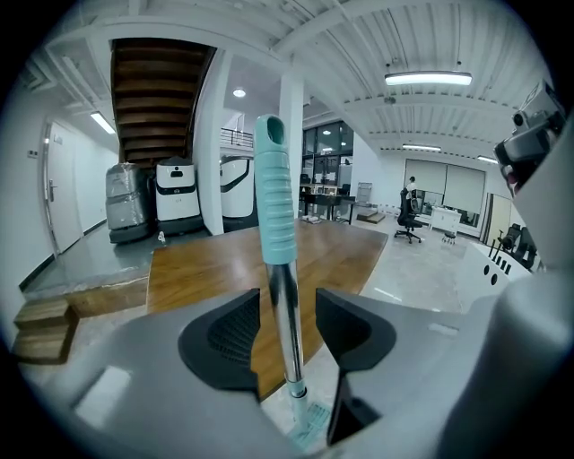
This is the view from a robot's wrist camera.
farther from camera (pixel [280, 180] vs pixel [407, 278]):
Pixel [407, 278]
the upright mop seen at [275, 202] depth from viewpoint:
77 mm
